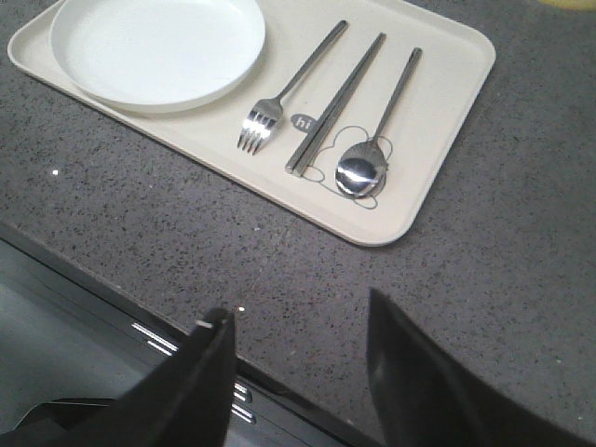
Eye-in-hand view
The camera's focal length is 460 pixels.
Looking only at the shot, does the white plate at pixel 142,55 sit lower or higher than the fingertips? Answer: higher
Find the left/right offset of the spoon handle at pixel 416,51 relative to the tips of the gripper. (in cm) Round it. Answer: right: 11
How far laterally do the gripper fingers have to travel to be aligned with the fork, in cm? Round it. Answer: left: 3
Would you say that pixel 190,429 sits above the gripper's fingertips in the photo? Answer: no
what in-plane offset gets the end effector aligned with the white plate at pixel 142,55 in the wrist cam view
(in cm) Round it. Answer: left: 14; up: 6
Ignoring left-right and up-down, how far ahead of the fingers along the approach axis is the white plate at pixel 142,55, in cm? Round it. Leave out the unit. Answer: 33
